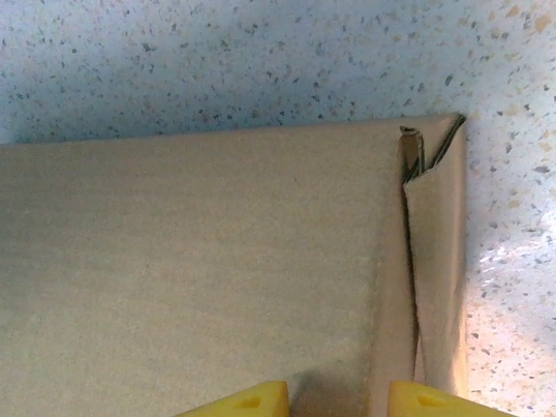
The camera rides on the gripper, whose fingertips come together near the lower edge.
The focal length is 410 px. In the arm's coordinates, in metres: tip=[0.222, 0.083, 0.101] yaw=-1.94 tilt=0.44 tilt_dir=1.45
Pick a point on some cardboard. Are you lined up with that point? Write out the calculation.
Cardboard: at (180, 272)
Where the gripper would land: (338, 401)
Gap right in the image ≈ -0.059 m
Gap up in the image ≈ 0.011 m
Image right, in the arm's axes = (cos(yaw), sin(yaw)) = (cos(-1.94), sin(-1.94)) = (-0.361, -0.933)
Image up, in the arm's axes = (-sin(yaw), cos(yaw)) = (0.933, -0.361)
Move = gap right × image right + gap up × image up = -0.059 × (-0.361, -0.933) + 0.011 × (0.933, -0.361) = (0.032, 0.051) m
New position = tip + move = (0.222, 0.083) + (0.032, 0.051) = (0.254, 0.134) m
Distance to move = √(0.032² + 0.051²) = 0.060 m
Lined up (within 0.02 m)? 0.060 ≥ 0.02, so no
